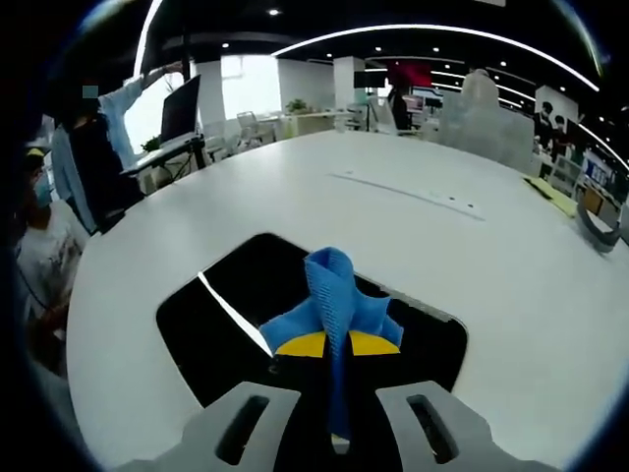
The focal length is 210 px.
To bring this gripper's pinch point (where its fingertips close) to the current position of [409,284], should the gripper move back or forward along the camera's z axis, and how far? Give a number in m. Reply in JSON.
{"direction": "forward", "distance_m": 0.041}

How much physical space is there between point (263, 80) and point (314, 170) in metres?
5.36

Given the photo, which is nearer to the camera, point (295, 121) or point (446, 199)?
point (446, 199)

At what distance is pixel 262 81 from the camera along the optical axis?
3.82m

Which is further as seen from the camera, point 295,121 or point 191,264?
point 295,121

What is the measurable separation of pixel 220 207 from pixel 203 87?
4.88 meters

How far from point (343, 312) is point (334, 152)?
0.52m

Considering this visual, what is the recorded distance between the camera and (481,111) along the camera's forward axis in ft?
1.88

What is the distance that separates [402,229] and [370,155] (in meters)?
0.35

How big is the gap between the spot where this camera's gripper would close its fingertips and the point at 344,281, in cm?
3.0

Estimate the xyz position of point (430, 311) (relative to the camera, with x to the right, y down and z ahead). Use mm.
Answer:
(79, 53, 139)

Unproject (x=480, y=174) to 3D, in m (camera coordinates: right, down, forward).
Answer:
(0.408, -0.179, 0.424)

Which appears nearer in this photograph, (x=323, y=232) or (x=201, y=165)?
(x=323, y=232)

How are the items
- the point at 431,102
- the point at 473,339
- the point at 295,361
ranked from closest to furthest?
the point at 295,361 → the point at 473,339 → the point at 431,102

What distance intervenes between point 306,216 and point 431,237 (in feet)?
0.52

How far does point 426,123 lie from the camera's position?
1.97m

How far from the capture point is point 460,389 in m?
0.09

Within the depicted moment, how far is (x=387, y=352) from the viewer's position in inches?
3.10

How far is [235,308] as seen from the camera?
15.1 cm

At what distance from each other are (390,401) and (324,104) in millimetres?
6747

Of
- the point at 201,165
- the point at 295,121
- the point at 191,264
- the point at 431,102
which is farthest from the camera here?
the point at 431,102

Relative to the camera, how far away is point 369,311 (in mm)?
124

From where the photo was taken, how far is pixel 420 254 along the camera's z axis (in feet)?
0.65

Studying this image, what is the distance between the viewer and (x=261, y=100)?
405.9 centimetres

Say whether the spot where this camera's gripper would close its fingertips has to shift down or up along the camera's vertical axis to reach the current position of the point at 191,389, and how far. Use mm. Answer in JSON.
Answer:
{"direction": "down", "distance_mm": 46}

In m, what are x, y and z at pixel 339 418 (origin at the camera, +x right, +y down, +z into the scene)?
(0.006, 0.088, 0.075)

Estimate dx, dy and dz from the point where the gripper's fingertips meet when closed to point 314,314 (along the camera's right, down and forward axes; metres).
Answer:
(-0.019, -0.008, 0.001)
